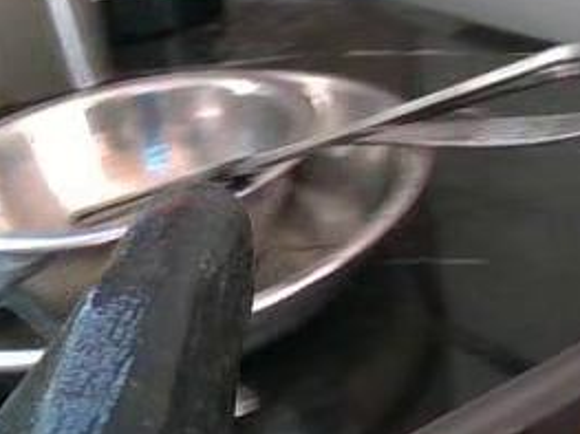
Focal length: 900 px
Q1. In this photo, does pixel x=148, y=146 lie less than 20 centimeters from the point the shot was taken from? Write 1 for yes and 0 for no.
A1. 0

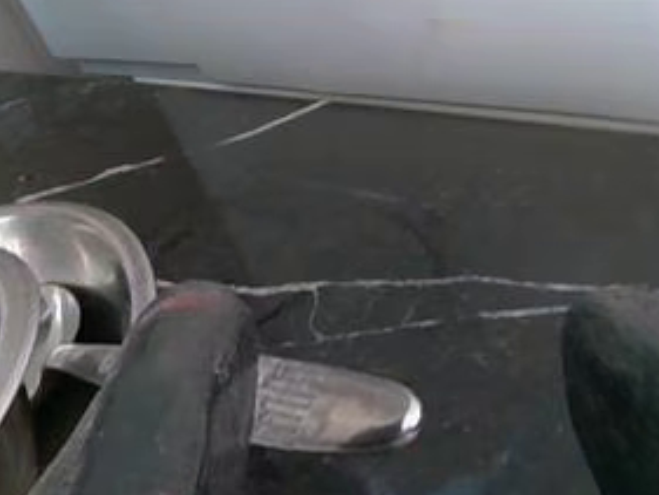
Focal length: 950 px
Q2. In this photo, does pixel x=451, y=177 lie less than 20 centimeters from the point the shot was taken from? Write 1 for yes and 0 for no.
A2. 0

